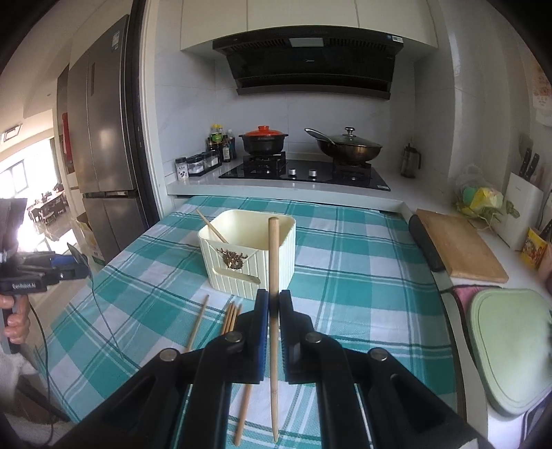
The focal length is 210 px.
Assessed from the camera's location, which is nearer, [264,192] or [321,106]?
[264,192]

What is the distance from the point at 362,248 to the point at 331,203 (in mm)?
277

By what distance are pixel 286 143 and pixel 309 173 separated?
48.9 centimetres

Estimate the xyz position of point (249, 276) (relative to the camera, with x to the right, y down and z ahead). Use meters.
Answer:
(-0.040, 0.067, 0.371)

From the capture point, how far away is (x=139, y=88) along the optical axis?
612 millimetres

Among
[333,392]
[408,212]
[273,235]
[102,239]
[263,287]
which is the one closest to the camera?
[333,392]

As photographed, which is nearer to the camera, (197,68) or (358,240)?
(358,240)

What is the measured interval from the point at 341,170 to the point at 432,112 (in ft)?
1.986

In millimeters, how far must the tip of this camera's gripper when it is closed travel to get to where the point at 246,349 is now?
55

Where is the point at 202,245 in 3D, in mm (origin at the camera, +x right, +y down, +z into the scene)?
(-127, 12, 370)

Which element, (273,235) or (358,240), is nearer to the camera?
(273,235)

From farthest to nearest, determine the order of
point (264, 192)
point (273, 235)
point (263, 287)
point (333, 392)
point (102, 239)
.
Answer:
1. point (102, 239)
2. point (264, 192)
3. point (263, 287)
4. point (273, 235)
5. point (333, 392)

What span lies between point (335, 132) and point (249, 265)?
1110mm

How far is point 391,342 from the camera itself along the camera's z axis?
292 millimetres

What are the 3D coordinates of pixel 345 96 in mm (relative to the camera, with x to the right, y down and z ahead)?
(427, -830, 990)

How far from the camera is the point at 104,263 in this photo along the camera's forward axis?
1.596 m

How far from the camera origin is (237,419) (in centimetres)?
20.5

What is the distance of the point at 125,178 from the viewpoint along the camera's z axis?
2.945 feet

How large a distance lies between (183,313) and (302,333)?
1.169ft

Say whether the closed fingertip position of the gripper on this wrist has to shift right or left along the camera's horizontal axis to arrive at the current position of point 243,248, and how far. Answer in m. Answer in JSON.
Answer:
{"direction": "left", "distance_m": 0.047}

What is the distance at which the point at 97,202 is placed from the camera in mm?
1086

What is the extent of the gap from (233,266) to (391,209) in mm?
633

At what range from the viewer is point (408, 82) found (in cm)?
80.2

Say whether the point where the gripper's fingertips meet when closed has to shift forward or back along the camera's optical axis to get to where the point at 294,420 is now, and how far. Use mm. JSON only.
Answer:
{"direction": "forward", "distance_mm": 75}

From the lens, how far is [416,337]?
11.37 inches

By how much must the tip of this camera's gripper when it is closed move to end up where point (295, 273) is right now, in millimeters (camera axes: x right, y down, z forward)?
(50, 41, 340)

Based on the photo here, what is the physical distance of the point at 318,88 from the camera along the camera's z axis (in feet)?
3.115
